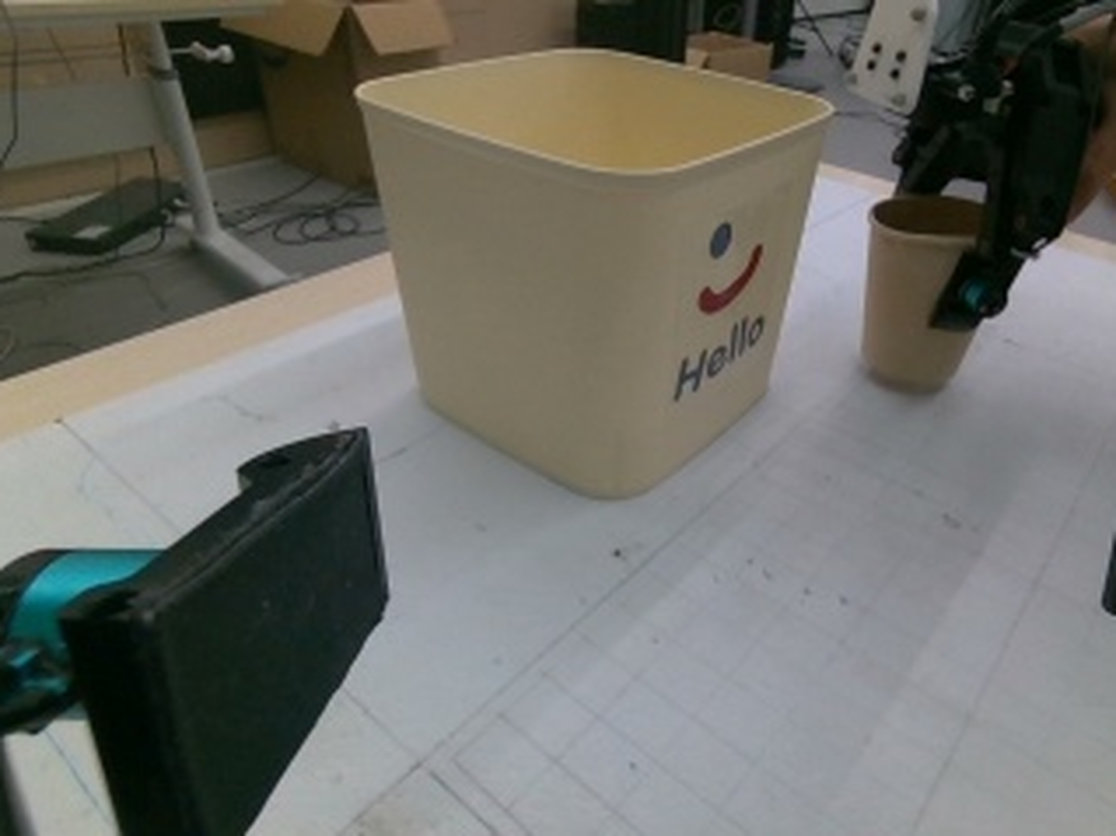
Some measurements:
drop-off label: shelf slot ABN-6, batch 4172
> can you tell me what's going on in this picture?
a robot gripper is at a paper cup on a white tabletop next to a cream bin with a smile and the word hello on it, with another gripper's black finger in the foreground.
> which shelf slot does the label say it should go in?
it should go in shelf slot ABN-6.
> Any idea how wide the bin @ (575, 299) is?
17.7 cm
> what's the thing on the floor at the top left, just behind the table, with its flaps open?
a cardboard box
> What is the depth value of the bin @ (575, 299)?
Its depth is about 27.5 cm.
